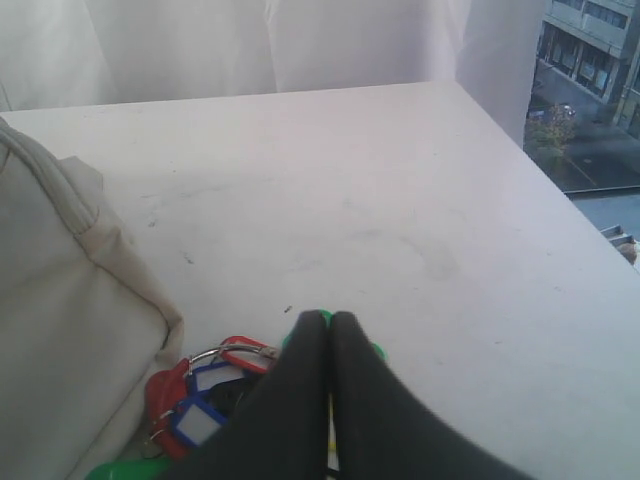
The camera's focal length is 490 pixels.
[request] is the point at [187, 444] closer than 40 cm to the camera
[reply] Yes
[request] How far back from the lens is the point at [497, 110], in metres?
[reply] 0.884 m from the camera.
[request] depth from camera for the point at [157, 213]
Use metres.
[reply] Estimated at 0.498 m.
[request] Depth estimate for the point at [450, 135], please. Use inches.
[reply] The point at [450, 135] sits about 24.0 in away.
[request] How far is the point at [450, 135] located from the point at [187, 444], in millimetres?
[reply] The distance is about 465 mm.
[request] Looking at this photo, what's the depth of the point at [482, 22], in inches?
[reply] Roughly 31.3 in from the viewpoint.
